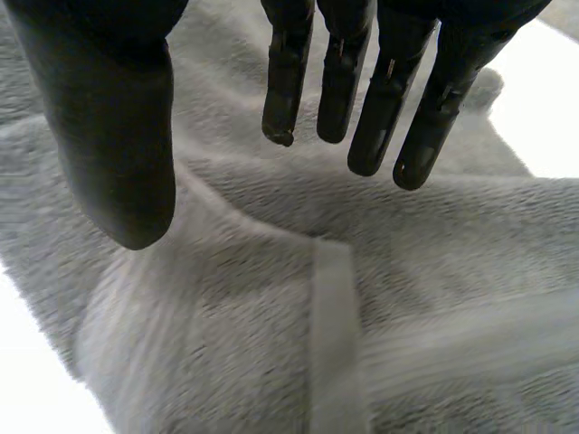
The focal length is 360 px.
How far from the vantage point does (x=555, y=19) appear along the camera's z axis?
0.568 metres
